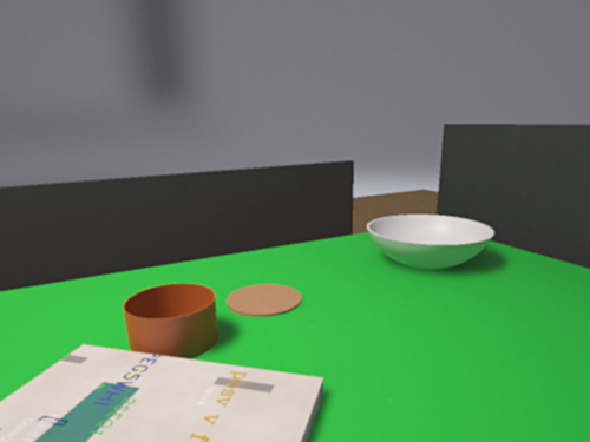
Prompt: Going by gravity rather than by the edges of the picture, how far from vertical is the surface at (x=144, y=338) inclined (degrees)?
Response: 1

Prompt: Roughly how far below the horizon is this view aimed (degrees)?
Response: 13

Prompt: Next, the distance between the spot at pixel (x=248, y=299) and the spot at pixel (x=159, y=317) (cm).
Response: 11.3

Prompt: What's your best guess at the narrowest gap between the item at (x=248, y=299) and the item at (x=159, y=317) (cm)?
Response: 4.2

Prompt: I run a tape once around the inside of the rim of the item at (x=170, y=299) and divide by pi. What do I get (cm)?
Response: 9.0

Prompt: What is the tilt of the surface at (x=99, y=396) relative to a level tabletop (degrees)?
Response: 0

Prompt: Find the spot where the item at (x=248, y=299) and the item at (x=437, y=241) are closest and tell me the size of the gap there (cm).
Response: 15.8

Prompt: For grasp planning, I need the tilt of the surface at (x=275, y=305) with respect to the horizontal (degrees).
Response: 1

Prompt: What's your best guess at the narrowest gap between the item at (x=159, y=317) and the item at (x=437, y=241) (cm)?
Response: 28.4

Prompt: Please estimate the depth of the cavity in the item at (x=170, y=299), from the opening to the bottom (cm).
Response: 4.2

